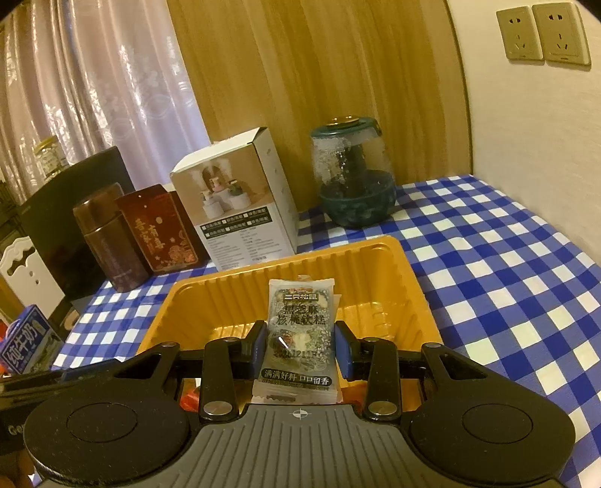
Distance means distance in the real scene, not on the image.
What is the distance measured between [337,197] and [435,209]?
0.572 feet

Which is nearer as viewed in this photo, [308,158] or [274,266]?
[274,266]

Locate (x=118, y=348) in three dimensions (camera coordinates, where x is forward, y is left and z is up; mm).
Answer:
(345, 273, -135)

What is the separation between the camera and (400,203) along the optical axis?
0.475 m

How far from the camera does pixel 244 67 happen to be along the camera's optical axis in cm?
39.2

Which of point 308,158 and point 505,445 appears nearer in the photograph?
point 505,445

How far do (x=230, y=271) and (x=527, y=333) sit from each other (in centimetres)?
33.4

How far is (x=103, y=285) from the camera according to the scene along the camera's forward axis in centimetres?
52.8

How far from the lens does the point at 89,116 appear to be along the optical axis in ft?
3.406

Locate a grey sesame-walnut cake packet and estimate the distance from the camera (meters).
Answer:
[301,334], 0.136 meters

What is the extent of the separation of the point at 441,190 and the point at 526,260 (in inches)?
9.69

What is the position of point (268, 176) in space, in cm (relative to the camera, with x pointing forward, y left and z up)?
(36.9, 4.4, 11.2)

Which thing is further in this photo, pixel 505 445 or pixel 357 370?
pixel 357 370

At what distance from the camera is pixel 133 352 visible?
0.332m

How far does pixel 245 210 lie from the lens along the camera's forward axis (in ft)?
1.267

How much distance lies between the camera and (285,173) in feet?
1.646

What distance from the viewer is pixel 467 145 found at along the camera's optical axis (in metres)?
0.482

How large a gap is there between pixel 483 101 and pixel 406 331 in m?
0.469

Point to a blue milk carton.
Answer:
(26, 344)
